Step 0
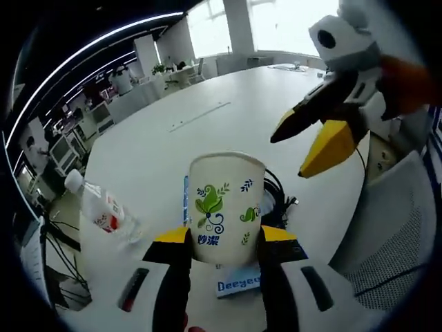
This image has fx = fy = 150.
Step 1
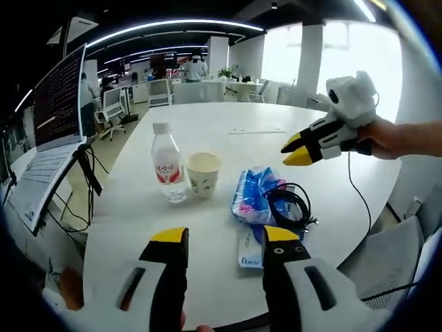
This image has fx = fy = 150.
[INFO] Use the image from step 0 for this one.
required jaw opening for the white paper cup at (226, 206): 56 millimetres
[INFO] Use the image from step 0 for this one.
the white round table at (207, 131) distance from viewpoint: 447 millimetres
